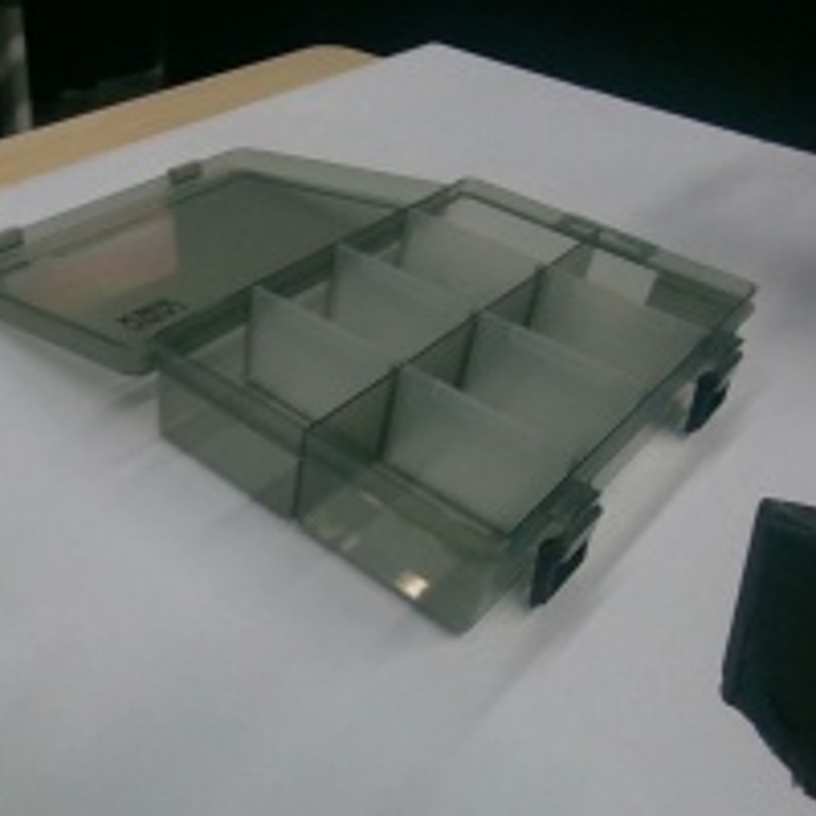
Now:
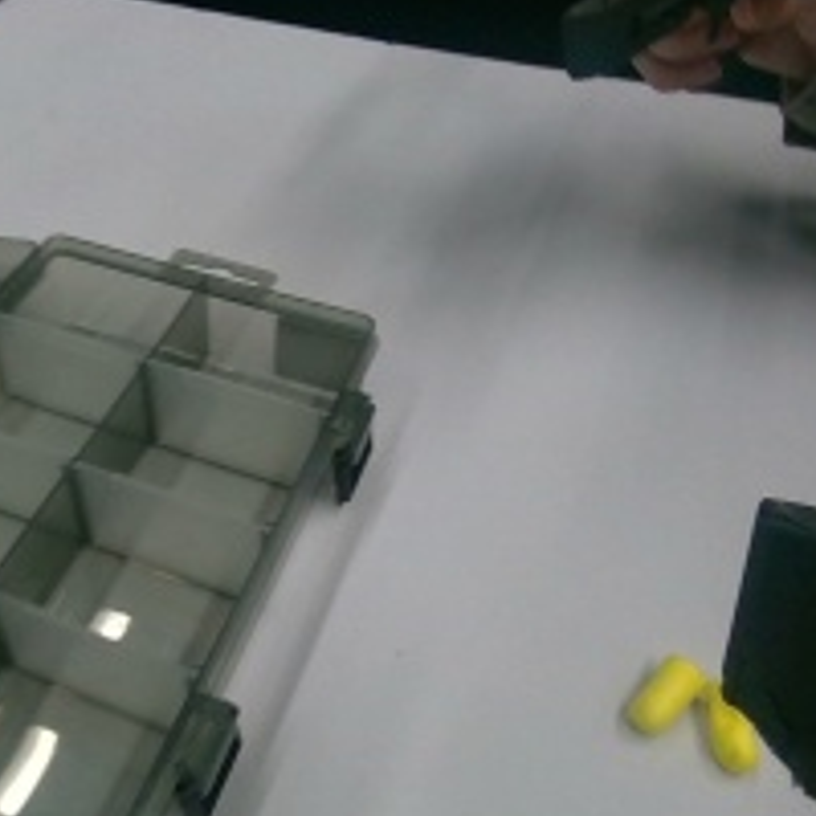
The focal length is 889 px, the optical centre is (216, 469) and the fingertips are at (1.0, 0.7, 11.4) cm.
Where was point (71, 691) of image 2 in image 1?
[428, 491]
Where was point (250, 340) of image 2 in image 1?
[623, 294]
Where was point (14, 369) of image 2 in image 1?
[418, 256]
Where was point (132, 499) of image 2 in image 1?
[525, 349]
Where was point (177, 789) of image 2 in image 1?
[540, 550]
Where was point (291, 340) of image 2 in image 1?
[664, 296]
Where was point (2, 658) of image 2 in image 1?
[376, 451]
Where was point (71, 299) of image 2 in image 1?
[463, 234]
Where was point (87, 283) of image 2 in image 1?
[484, 219]
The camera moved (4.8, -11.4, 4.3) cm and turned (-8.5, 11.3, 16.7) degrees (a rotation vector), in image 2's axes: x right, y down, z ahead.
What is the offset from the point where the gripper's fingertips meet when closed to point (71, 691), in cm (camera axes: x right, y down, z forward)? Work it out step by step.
In image 1: (428, 491)
Lens distortion: small
Without the rotation = (428, 491) rotated by (8.5, -11.3, -16.7) degrees = (231, 325)
Disparity in y = 325 - 691 = -366 px
Pixels from centre = 325 - 469 = -144 px
Depth = (focal length × move down - pixels from centre × move ahead) / disparity = (889 × (-11.4) - (-144) × 4.3) / (-366) = (-10134.6 - (-619.2)) / (-366) = -9515.4 / (-366) = 26.0 cm
Right of the camera = (x - centre x) × depth / focal length = (71 - 216) × 26.0 / 889 = -4.2 cm
Down from the camera = (y - centre y) × depth / focal length = (691 - 469) × 26.0 / 889 = 6.5 cm
From the fingertips = (right, down, depth) - fingertips = (-4.2, 6.5, 26.0) - (1.0, 0.7, 11.4) = (-5.2, 5.8, 14.6) cm
Between the fingers? no
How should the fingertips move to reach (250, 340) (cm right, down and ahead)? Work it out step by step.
In image 1: (623, 294)
Lens distortion: small
Without the rotation = (623, 294) rotated by (8.5, -11.3, -16.7) degrees = (359, 84)
Disparity in y = 84 - 340 = -256 px
Pixels from centre = 84 - 469 = -385 px
Depth = (focal length × move down - pixels from centre × move ahead) / disparity = (889 × (-11.4) - (-385) × 4.3) / (-256) = (-10134.6 - (-1655.5)) / (-256) = -8479.1 / (-256) = 33.1 cm
Right of the camera = (x - centre x) × depth / focal length = (250 - 216) × 33.1 / 889 = 1.3 cm
Down from the camera = (y - centre y) × depth / focal length = (340 - 469) × 33.1 / 889 = -4.8 cm
From the fingertips = (right, down, depth) - fingertips = (1.3, -4.8, 33.1) - (1.0, 0.7, 11.4) = (0.3, -5.5, 21.7) cm
Between the fingers? no
